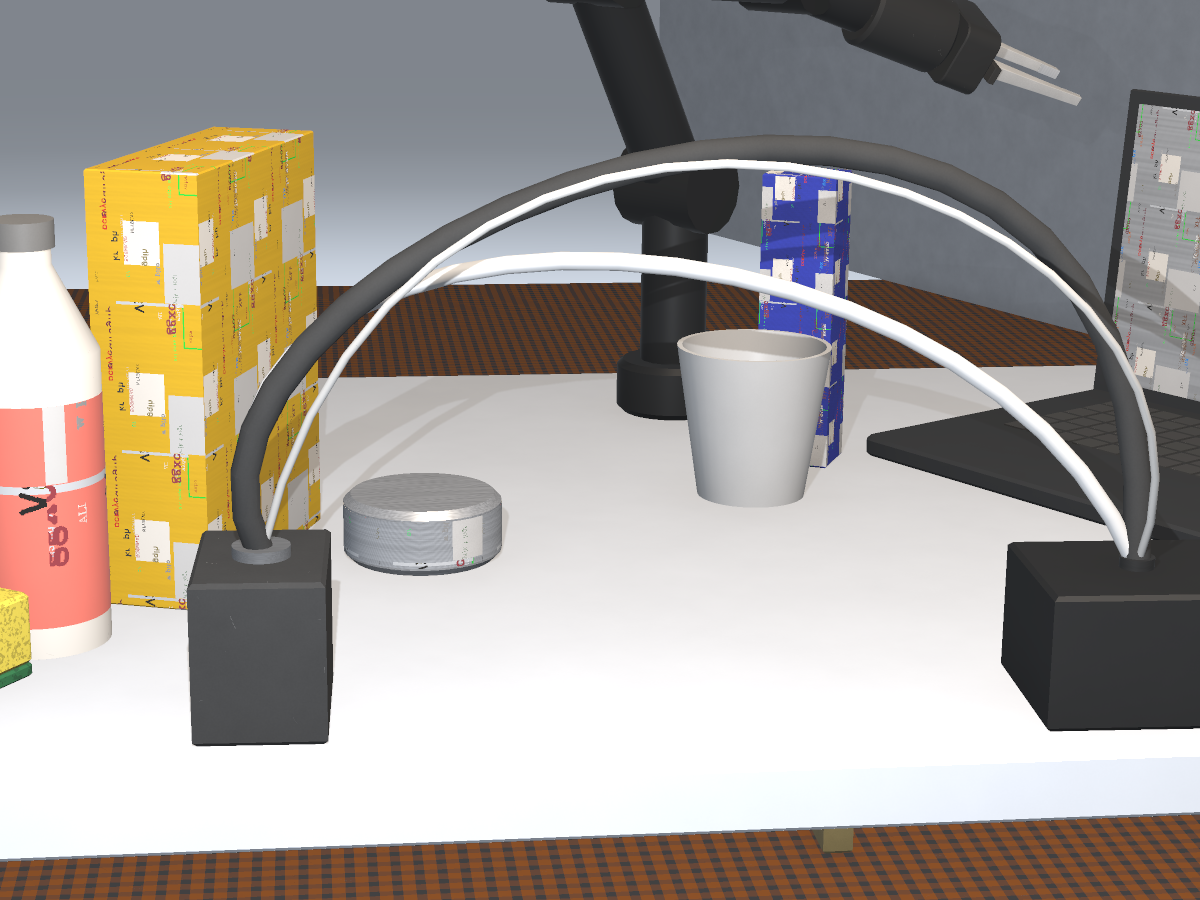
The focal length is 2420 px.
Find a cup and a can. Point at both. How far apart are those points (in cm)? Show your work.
Cup: at (752, 412), depth ≈ 137.9 cm
Can: at (422, 524), depth ≈ 126.0 cm
Gap across the image ≈ 18.9 cm
Depth gap = 137.9 - 126.0 = 11.9 cm
Distance = √(gap across the image² + depth gap²) = √(18.9² + 11.9²) = 22.3 cm
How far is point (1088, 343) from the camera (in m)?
5.253
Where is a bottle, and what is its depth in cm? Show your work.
Position in the image: (50, 449)
Opposite edges: (42, 215), (57, 657)
Span in the image = √((57 - 42)² + (657 - 215)²) = 442 px
Real span ≈ 20.8 cm
Depth = focal length · real span / span in the image = 2420 · 20.8 / 442 = 113.9 cm
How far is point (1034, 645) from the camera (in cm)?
108.3
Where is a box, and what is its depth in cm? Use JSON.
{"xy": [198, 339], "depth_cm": 117.4}
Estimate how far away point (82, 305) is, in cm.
552.7
